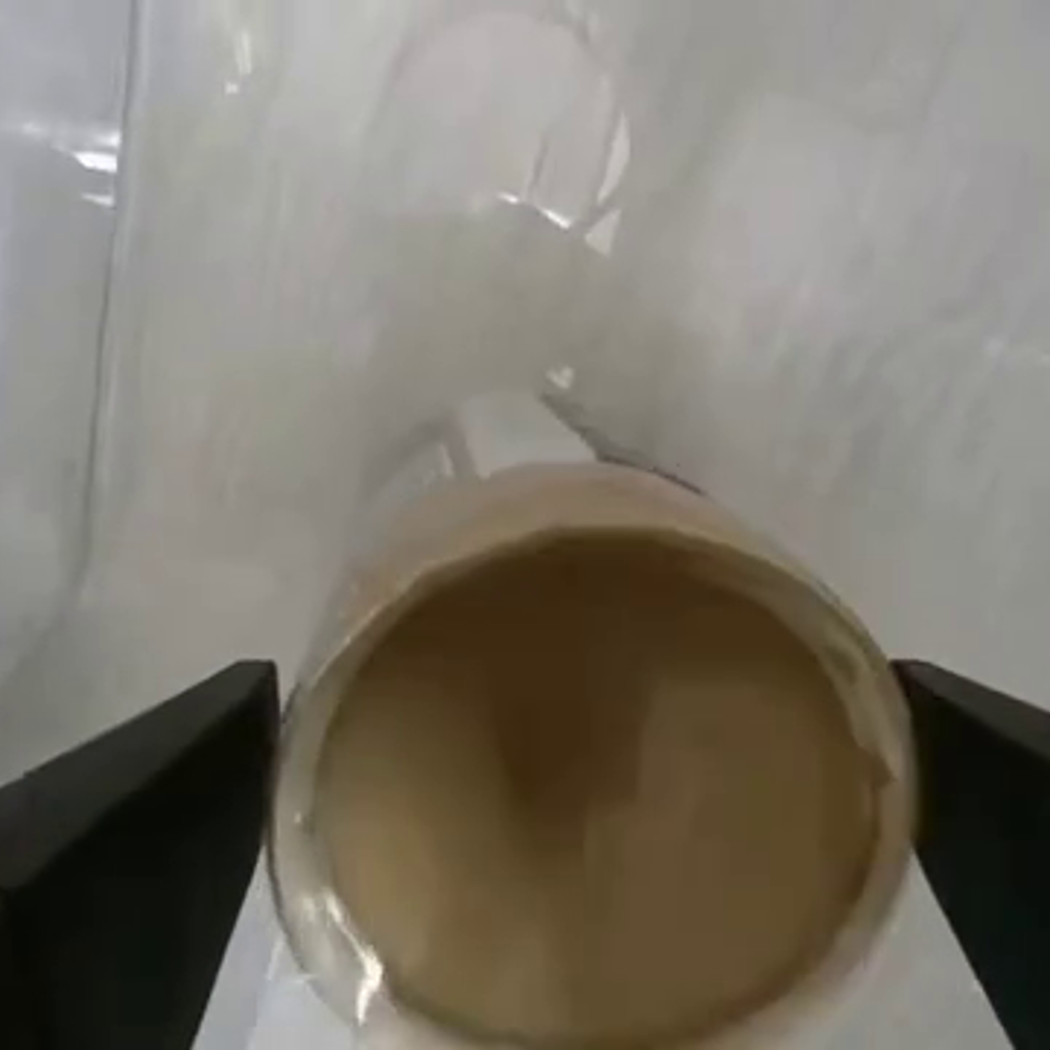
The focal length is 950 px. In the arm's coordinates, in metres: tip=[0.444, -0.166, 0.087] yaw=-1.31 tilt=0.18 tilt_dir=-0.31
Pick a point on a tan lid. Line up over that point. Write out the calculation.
Tan lid: pixel (584, 765)
Going straight down, the gripper lands at: (585, 699)
Gap right in the image ≈ -0.004 m
Gap up in the image ≈ 0.001 m
Image right, in the arm's axes = (cos(yaw), sin(yaw)) = (cos(-1.31), sin(-1.31)) = (0.258, -0.966)
Image up, in the arm's axes = (-sin(yaw), cos(yaw)) = (0.966, 0.258)
Move = gap right × image right + gap up × image up = -0.004 × (0.258, -0.966) + 0.001 × (0.966, 0.258) = (0.000, 0.004) m
Target = tip + move = (0.444, -0.166) + (0.000, 0.004) = (0.444, -0.162) m
Distance to move = √(0.000² + 0.004²) = 0.004 m
Lined up to begin with (within 0.02 m)? 0.004 < 0.02, so yes
